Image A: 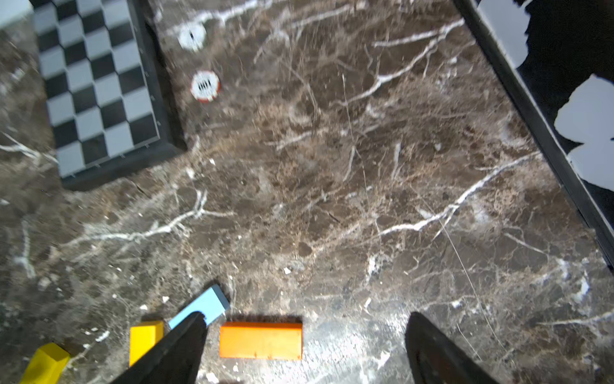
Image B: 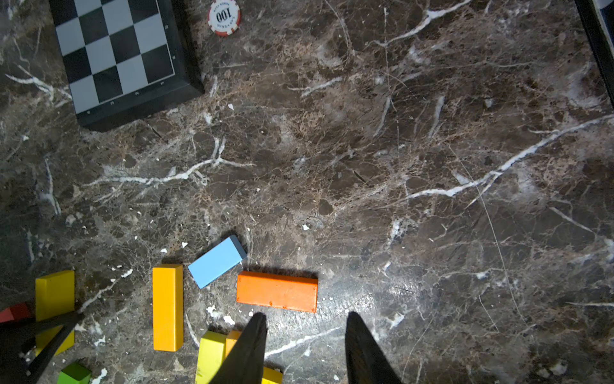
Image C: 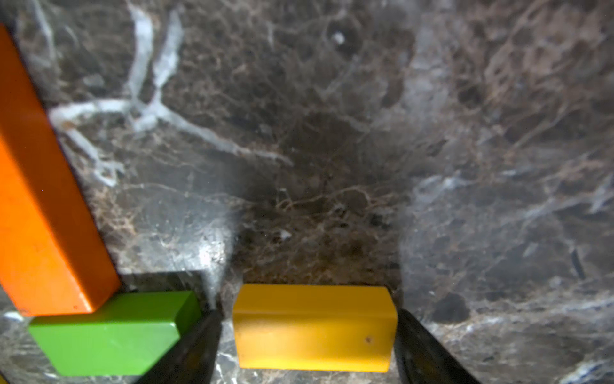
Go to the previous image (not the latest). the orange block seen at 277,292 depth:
23 centimetres.
